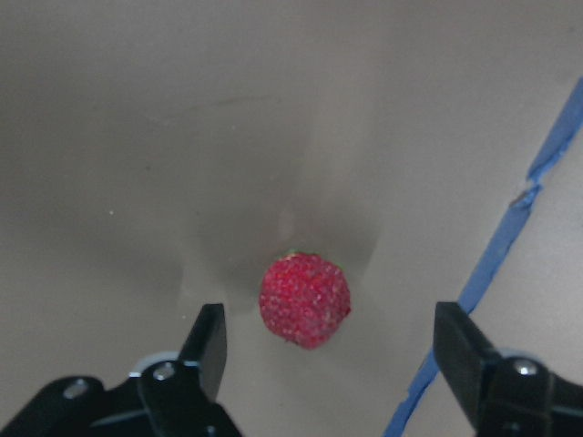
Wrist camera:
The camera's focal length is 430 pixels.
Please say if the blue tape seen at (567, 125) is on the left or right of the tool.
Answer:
right
